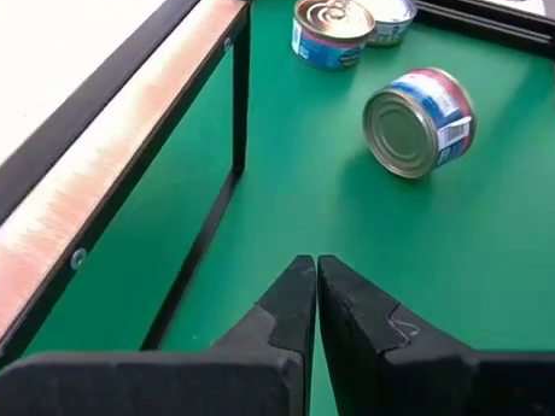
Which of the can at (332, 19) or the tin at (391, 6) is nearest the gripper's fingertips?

the can

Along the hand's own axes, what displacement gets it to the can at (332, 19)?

right 4.2 cm, up 9.6 cm, forward 34.8 cm

